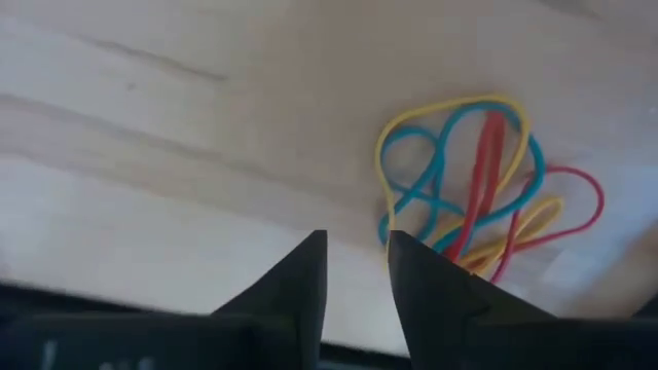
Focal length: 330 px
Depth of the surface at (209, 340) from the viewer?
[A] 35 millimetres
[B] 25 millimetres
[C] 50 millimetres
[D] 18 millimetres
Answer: A
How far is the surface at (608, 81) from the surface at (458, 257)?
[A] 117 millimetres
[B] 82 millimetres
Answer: B
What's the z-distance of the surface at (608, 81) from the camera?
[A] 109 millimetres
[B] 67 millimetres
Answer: A
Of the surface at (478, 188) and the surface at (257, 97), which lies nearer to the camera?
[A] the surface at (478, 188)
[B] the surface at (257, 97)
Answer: B
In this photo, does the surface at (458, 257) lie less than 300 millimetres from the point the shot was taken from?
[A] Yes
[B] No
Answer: A
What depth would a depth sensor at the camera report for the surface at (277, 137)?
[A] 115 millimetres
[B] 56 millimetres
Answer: A
